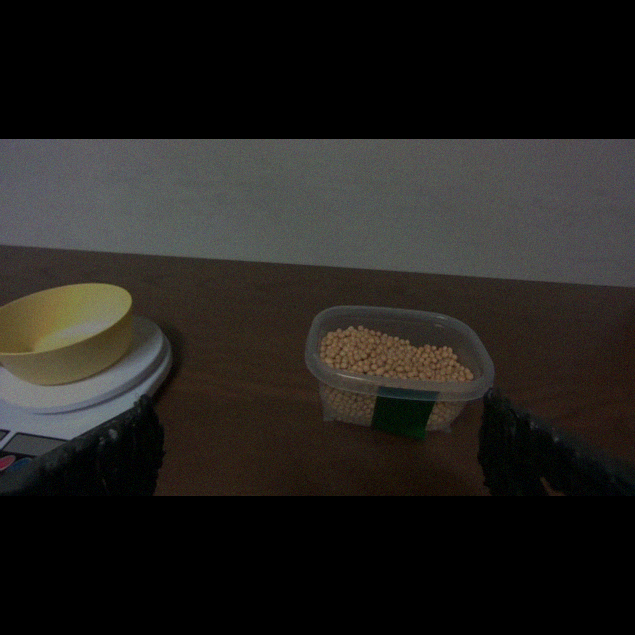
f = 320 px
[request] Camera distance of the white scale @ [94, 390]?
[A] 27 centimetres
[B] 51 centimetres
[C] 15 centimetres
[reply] A
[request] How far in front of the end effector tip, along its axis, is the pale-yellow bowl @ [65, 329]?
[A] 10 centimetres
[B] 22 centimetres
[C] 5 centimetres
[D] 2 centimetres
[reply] B
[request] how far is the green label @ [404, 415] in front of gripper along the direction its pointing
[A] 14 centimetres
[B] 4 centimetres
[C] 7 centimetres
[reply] A
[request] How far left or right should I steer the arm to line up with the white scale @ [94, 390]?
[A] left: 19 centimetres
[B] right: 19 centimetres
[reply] A
